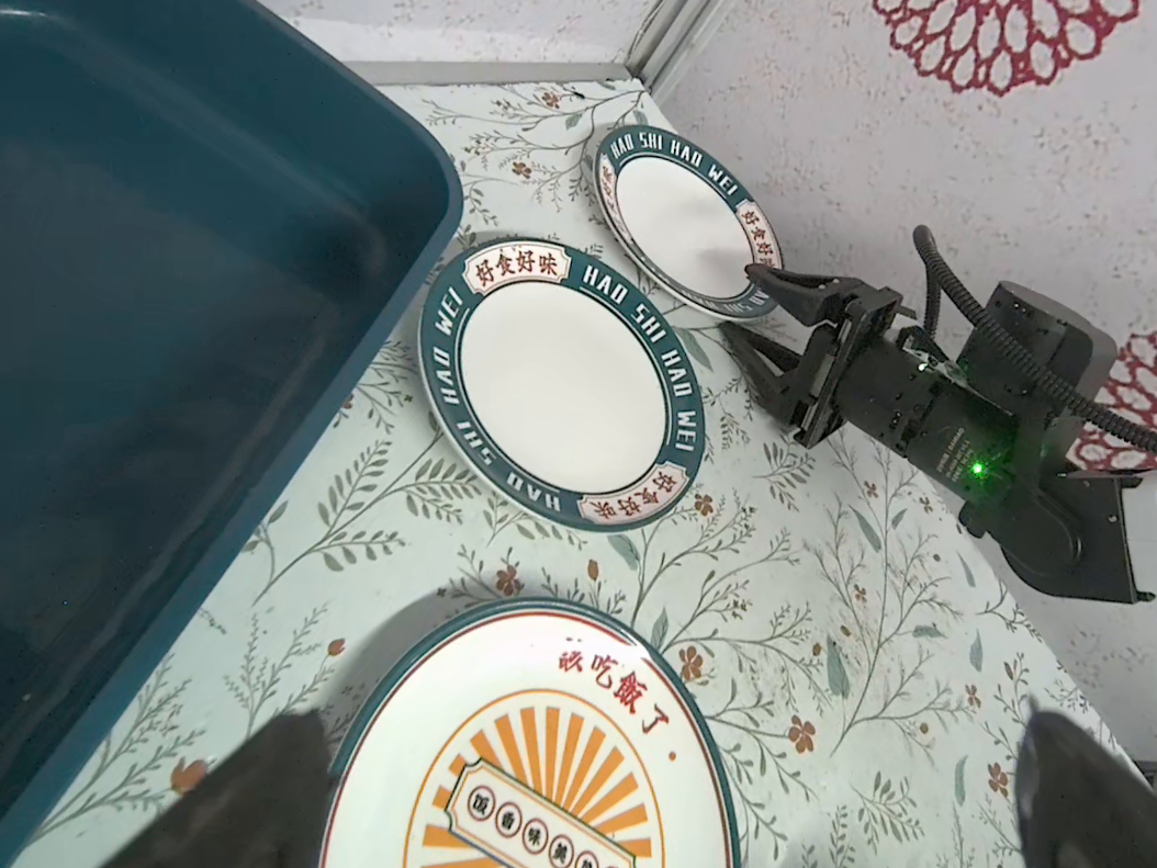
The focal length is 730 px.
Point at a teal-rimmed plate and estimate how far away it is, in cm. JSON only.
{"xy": [691, 225], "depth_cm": 59.8}
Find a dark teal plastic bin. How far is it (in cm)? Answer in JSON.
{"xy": [62, 225], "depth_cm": 31.1}
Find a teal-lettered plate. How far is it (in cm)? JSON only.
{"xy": [559, 372], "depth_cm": 43.4}
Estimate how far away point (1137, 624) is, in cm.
59.3
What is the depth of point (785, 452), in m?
0.516
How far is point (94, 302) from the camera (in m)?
0.302
